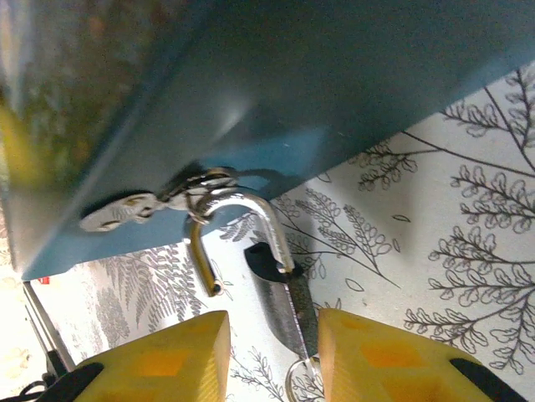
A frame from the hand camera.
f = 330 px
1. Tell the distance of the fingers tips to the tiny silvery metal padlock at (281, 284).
The tiny silvery metal padlock at (281, 284) is 1.4 cm away.
